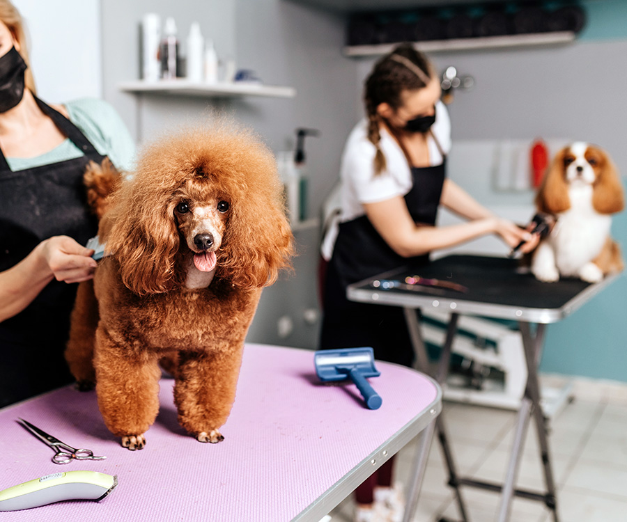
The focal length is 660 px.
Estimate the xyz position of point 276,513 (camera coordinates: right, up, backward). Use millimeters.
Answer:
(-44, -306, -800)

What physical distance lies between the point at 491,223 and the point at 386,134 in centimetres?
42

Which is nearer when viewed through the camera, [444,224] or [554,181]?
[554,181]

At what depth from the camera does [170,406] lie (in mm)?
1110

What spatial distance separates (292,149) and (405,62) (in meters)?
1.24

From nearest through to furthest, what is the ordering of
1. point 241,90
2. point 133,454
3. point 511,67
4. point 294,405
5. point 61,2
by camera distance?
point 133,454 → point 294,405 → point 61,2 → point 241,90 → point 511,67

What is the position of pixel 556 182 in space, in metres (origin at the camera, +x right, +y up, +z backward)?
(0.77, 0.25, -2.08)

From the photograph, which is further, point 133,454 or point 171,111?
point 171,111

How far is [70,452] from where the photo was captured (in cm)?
93

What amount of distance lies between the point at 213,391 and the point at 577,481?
2.01m

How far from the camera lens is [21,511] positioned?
2.59 ft

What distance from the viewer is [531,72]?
10.6 feet

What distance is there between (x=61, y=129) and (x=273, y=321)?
181cm

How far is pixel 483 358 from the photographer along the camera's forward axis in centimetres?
309

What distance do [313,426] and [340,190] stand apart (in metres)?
2.27

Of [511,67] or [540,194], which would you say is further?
[511,67]

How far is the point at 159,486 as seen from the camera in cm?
85

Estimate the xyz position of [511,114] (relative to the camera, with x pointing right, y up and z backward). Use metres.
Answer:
(0.99, 0.73, -3.30)

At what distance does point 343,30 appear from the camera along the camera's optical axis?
138 inches

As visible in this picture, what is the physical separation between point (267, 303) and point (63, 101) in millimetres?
1279

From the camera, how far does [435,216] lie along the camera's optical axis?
213 cm

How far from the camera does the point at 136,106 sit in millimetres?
2250

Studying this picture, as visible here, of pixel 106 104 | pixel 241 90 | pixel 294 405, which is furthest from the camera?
pixel 241 90
